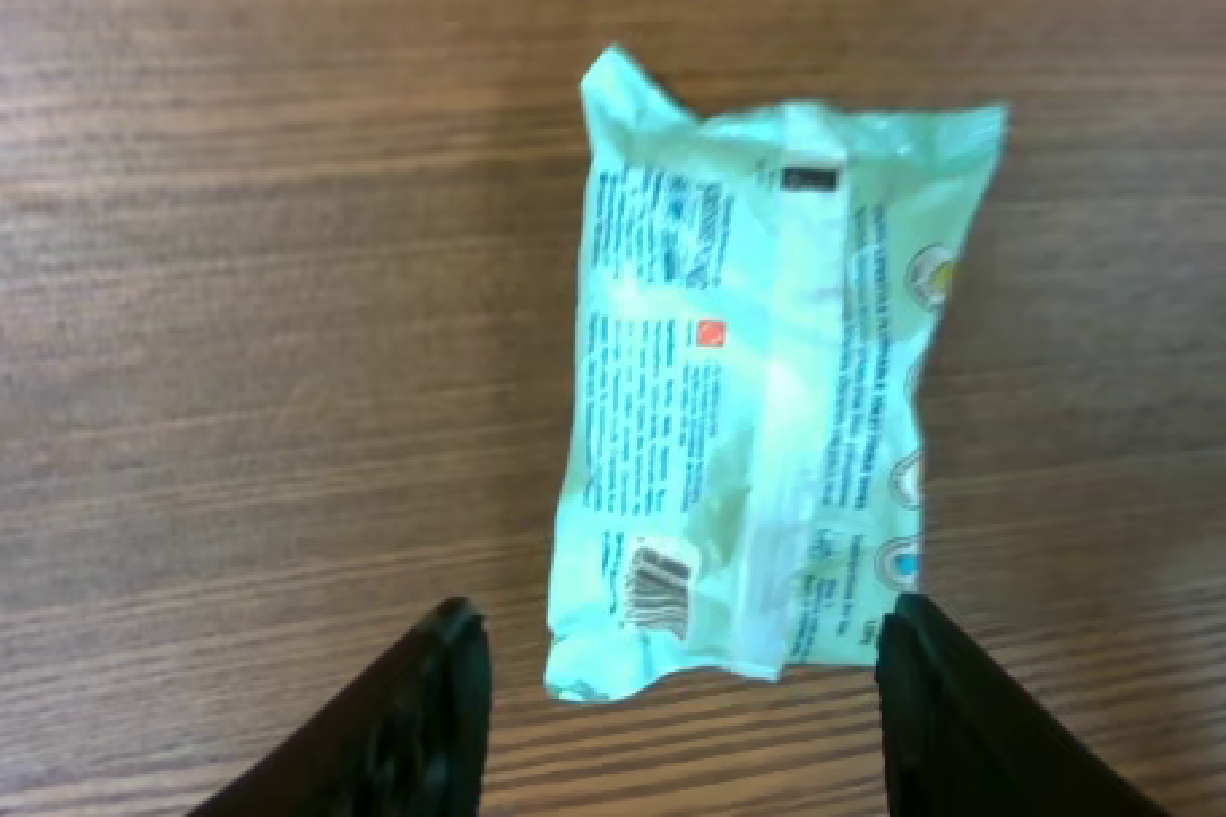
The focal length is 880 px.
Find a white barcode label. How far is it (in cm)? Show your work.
Pixel: (662, 557)
Edge pixels: (654, 627), (662, 539)
Span in pixels = √((662 - 654)² + (627 - 539)²) = 88 px
Actual span ≈ 1.6 cm
Distance = focal length · actual span / span in pixels = 880 · 1.6 / 88 = 16.0 cm
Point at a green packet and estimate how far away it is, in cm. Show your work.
Pixel: (781, 213)
Edge pixels: (575, 371), (918, 424)
Span in pixels = √((918 - 575)² + (424 - 371)²) = 347 px
Actual span ≈ 5.9 cm
Distance = focal length · actual span / span in pixels = 880 · 5.9 / 347 = 15.0 cm
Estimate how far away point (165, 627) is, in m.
0.18
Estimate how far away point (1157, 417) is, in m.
0.22
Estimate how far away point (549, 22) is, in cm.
17.4
